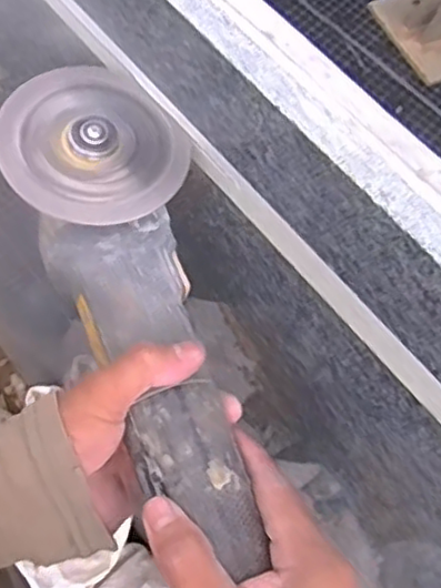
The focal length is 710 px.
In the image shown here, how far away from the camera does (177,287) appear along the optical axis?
0.392 metres

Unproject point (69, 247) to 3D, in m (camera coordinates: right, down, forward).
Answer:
(-0.083, -0.026, 0.376)

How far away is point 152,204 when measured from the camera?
0.373 m

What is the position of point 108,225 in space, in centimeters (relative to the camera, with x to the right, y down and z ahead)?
(-6.0, -3.7, 36.5)

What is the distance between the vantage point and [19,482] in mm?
321

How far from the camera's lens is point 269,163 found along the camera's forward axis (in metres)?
0.356

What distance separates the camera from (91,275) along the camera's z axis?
0.379m

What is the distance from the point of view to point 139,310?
36.5 centimetres

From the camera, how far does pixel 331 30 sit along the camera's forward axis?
167.6 centimetres

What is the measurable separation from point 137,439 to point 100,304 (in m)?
0.072

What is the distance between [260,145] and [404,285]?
9.4cm

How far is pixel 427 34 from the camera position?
163.7cm

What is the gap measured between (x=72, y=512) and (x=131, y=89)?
0.233 meters

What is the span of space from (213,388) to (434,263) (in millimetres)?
122

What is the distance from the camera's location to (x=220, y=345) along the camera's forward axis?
4.726ft

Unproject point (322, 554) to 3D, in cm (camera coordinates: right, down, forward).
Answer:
(4.0, 10.9, 32.0)
